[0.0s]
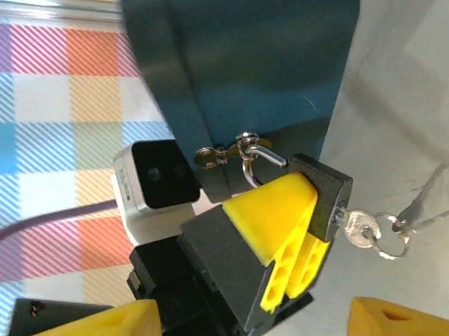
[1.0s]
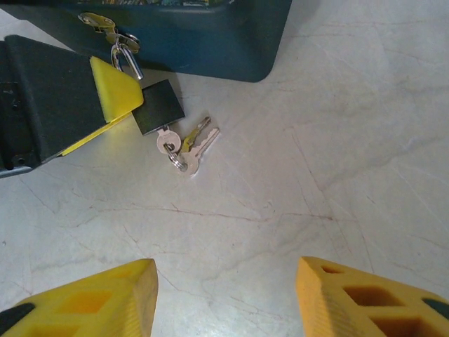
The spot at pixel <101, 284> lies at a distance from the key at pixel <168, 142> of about 5.1 inches.
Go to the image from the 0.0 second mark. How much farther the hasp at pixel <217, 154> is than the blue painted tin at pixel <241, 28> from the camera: 2.6 inches.
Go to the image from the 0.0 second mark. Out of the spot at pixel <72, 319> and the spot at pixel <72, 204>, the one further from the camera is the spot at pixel <72, 204>.
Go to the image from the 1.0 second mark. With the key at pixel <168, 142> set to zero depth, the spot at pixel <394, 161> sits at -1.8 inches.
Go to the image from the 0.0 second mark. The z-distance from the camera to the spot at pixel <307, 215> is 6.3 inches.
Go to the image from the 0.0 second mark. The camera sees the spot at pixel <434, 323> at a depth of 2.8 inches.
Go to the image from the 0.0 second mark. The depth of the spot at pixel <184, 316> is 7.2 inches.
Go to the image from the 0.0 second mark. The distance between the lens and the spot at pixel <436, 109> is 6.8 inches.
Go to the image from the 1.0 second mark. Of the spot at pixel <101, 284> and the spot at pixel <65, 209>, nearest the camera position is the spot at pixel <101, 284>.
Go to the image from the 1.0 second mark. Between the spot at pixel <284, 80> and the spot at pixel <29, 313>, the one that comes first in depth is the spot at pixel <29, 313>.
